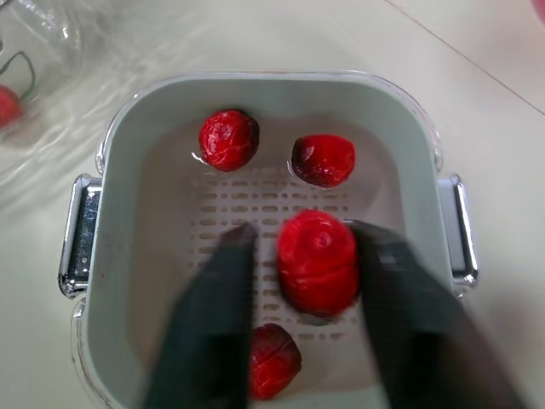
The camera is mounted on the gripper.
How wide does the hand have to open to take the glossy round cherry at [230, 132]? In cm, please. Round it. 3 cm or so.
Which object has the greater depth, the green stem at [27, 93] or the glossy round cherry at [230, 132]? The green stem sits farther back.
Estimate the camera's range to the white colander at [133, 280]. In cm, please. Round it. The white colander at [133, 280] sits about 15 cm away.
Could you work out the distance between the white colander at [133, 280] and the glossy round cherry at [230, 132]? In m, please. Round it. About 0.08 m.
